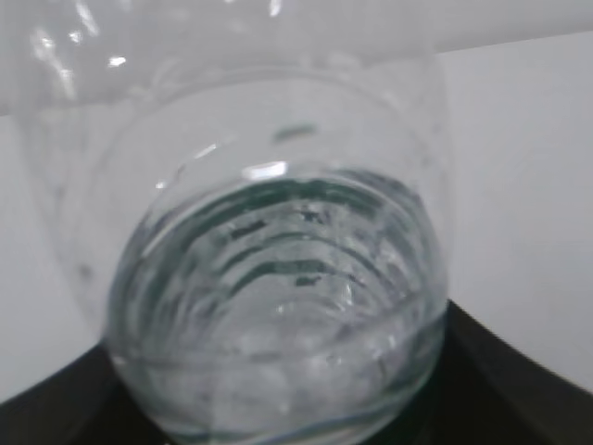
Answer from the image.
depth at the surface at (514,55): 12.2 inches
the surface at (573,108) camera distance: 9.7 inches
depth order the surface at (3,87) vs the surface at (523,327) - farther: The surface at (3,87)
